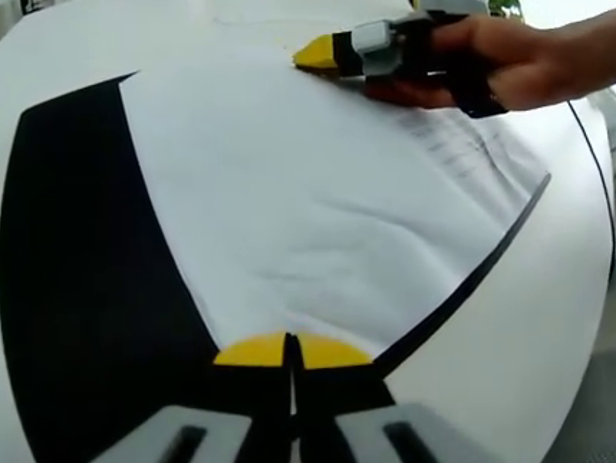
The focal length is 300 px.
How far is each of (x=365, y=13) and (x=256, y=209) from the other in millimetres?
638

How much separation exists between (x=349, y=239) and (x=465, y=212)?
0.302ft

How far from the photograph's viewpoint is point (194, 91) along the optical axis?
224mm

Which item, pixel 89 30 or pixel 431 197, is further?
pixel 89 30

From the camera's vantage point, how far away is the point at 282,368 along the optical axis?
0.091m

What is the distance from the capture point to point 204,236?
14.8cm

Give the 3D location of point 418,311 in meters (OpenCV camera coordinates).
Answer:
(0.057, 0.042, 0.145)

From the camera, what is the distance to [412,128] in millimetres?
238

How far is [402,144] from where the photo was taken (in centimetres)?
22.0

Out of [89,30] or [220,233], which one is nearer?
[220,233]

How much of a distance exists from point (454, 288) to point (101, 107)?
294 mm

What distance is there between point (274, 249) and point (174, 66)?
22.9cm

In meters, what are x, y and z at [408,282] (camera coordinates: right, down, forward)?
(0.053, 0.028, 0.152)

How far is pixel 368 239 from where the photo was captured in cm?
16.3

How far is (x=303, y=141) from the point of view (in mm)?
203

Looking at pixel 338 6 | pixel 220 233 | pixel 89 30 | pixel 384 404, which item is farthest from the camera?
pixel 338 6

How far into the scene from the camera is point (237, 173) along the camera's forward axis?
0.580 feet

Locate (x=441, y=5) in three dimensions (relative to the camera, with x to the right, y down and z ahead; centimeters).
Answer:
(11.4, -17.8, 17.7)

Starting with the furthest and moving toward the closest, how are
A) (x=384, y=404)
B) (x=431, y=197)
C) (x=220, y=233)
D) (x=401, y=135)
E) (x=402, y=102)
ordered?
(x=402, y=102)
(x=401, y=135)
(x=431, y=197)
(x=220, y=233)
(x=384, y=404)

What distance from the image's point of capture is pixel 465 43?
0.570ft

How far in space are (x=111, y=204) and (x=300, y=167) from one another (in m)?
0.119

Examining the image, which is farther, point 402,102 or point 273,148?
point 402,102

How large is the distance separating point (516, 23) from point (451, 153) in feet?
0.404
